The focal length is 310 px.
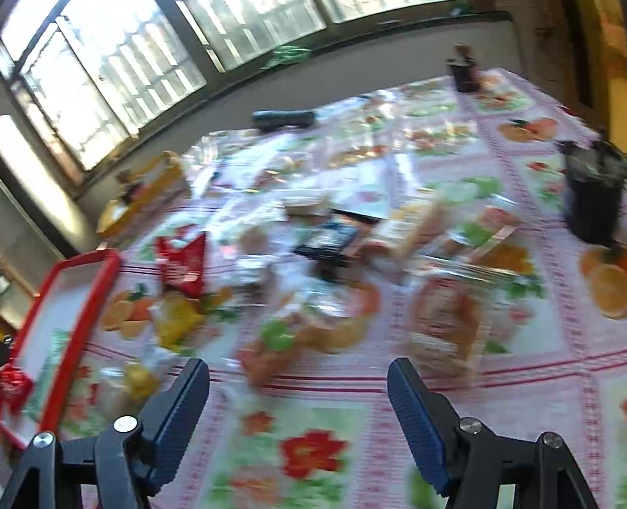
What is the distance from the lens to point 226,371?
0.712ft

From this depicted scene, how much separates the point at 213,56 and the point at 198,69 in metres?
0.105

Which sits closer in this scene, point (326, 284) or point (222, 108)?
point (326, 284)

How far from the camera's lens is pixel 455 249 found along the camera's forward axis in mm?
199

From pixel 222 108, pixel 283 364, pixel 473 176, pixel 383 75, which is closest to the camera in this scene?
pixel 283 364

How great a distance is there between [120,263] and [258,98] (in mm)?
1123

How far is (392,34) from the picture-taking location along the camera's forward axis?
983 mm

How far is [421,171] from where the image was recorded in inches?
12.23

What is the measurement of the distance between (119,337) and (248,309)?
0.552ft

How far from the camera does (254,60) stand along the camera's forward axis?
1233 millimetres

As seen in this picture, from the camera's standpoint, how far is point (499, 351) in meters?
0.148

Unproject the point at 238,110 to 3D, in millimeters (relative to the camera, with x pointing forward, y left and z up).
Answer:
(1287, 334, 673)

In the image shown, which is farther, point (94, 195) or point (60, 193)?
point (94, 195)

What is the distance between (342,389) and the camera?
0.173 m

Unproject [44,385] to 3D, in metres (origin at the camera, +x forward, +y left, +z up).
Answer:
(0.228, 0.308, -0.142)

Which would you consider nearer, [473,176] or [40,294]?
[473,176]

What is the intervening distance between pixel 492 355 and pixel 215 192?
1.409ft

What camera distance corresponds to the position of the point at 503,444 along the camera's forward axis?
6.1 centimetres

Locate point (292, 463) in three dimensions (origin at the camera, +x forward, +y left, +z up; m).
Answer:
(0.147, 0.011, -0.118)

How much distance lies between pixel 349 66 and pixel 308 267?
115.2 cm

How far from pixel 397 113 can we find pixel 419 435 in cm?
49.3

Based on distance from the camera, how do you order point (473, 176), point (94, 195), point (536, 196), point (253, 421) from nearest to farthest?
point (253, 421), point (536, 196), point (473, 176), point (94, 195)

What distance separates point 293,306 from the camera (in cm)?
22.2
